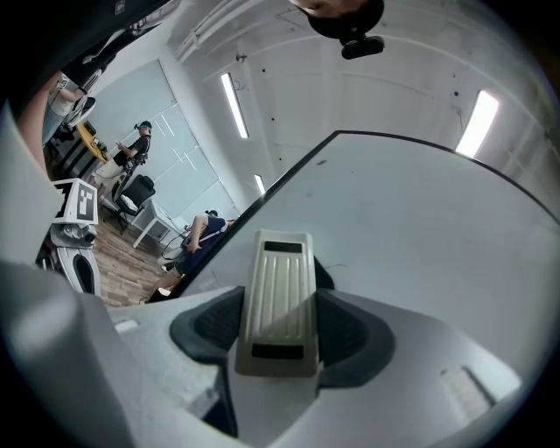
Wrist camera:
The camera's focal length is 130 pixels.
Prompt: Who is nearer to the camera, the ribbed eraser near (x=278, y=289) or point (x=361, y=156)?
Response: ribbed eraser near (x=278, y=289)

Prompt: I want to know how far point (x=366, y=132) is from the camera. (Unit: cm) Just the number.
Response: 32.3

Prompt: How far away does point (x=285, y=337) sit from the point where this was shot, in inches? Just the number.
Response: 2.8

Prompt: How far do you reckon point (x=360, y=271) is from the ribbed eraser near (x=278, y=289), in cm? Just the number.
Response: 8.7

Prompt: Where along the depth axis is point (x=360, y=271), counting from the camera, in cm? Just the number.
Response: 11.9

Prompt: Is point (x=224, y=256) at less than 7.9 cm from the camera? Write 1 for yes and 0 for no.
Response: 0

